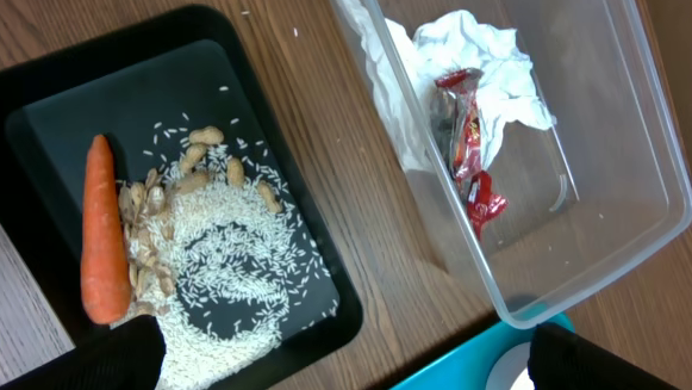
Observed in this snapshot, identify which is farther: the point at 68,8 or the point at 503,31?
the point at 503,31

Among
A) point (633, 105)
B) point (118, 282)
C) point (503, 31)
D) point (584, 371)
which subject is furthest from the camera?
point (503, 31)

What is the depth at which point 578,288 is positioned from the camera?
0.28m

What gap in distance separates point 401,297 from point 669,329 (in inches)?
13.01

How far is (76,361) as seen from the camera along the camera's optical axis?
68 mm

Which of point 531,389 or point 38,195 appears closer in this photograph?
point 38,195

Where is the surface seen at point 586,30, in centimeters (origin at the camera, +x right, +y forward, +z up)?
(19.6, 31.3, 13.4)

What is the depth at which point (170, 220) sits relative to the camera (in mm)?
295

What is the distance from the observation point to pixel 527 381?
328 mm

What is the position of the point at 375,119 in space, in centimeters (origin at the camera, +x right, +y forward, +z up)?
(2.6, 34.1, 6.6)

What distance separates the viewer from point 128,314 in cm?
29.0

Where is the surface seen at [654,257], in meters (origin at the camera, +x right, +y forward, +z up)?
(0.342, 0.420, -0.069)

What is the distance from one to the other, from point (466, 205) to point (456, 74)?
0.347 feet

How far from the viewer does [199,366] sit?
1.012 feet

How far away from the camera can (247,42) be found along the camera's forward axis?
12.35 inches

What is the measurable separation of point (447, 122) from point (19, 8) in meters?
0.32

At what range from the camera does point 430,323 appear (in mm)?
361

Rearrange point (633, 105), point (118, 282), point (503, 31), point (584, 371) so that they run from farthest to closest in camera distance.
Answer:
point (503, 31), point (633, 105), point (118, 282), point (584, 371)

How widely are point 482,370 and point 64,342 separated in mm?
360

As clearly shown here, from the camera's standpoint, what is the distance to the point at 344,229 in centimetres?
33.8

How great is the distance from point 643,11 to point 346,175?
1.211ft
